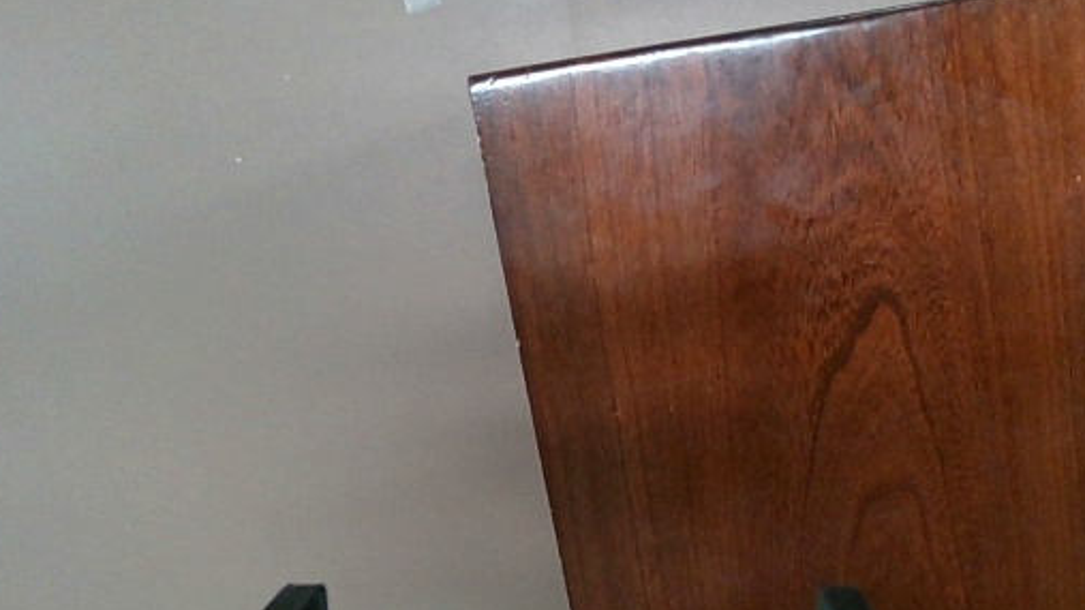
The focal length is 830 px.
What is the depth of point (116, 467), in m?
0.598
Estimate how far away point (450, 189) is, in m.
0.551
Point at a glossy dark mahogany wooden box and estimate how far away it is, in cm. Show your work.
Location: (805, 253)
Edges: (784, 29), (876, 606)
Span in the image = √((876 − 784)² + (606 − 29)²) = 584 px
Physical span ≈ 26.2 cm
Distance = focal length × physical span / span in the image = 830 × 26.2 / 584 = 37.2 cm
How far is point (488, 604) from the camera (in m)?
0.619
